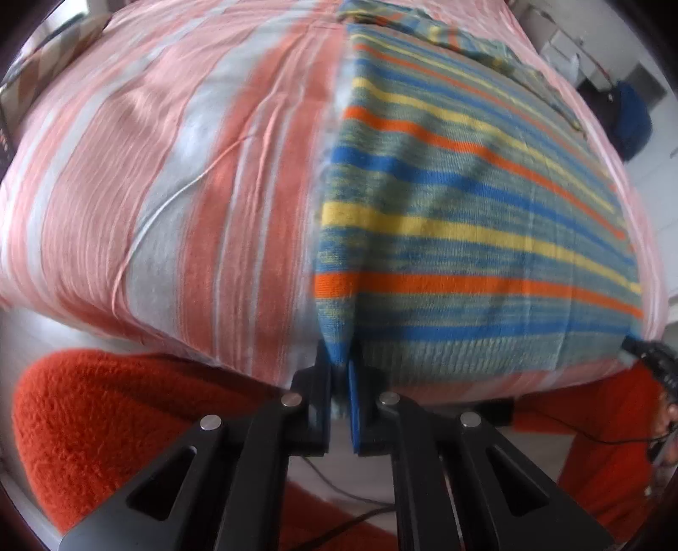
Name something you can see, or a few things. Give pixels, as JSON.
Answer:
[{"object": "striped knit sweater", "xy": [466, 203]}]

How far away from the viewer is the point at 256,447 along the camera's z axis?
55 millimetres

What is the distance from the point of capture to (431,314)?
10.9cm

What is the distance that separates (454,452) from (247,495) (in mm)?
59

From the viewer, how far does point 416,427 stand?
6.3 centimetres

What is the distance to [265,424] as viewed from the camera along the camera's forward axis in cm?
6.4

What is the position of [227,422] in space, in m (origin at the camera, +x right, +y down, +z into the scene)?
(-0.034, 0.044, 0.068)

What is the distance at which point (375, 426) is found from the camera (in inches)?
2.69

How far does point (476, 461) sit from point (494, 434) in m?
0.014

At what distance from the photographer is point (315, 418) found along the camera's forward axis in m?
0.070

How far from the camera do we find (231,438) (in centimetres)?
6.3

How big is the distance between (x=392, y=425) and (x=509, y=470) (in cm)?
3.9

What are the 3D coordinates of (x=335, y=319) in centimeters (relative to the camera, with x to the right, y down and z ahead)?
(0.0, 1.5, 9.9)

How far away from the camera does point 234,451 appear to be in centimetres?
6.2
